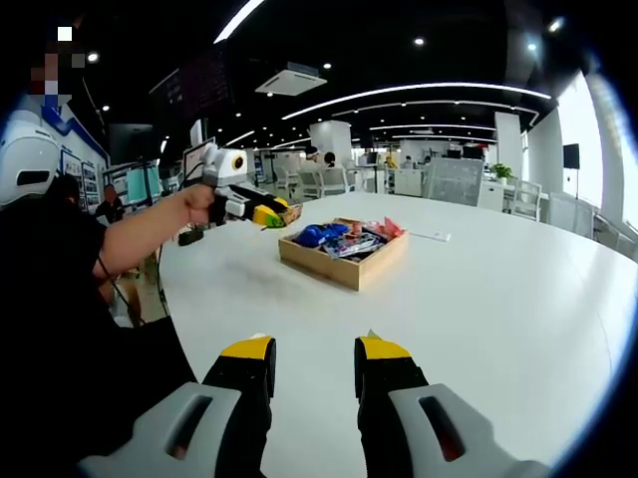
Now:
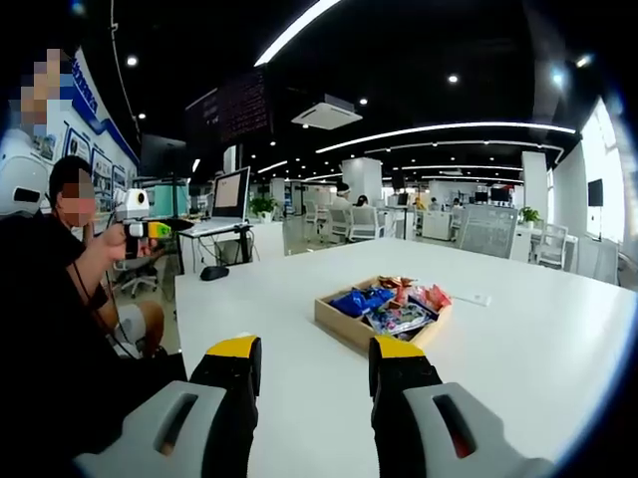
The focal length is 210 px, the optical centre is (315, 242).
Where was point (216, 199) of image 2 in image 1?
[186, 173]
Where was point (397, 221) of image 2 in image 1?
[367, 179]
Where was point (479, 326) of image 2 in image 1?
[438, 256]
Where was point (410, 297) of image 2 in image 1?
[363, 228]
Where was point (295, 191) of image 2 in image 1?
[265, 160]
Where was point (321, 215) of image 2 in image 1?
[292, 180]
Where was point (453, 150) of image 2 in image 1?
[422, 110]
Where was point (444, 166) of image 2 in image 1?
[414, 126]
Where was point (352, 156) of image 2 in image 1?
[319, 120]
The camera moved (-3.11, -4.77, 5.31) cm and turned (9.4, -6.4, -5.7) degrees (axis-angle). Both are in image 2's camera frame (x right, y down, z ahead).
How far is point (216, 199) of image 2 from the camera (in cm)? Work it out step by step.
Match in image 1: (186, 173)
Lens distortion: too large to triangulate
Estimated depth ≈ 100.2 cm
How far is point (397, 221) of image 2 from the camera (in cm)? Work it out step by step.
Match in image 1: (367, 179)
Lens distortion: small
With the camera's turn undone = (367, 179) rotated by (-9.4, 6.4, 5.7) degrees = (395, 220)
Shift in x = 395 - 397 = -2 px, too small to triangulate
Estimated depth ≈ 360.2 cm
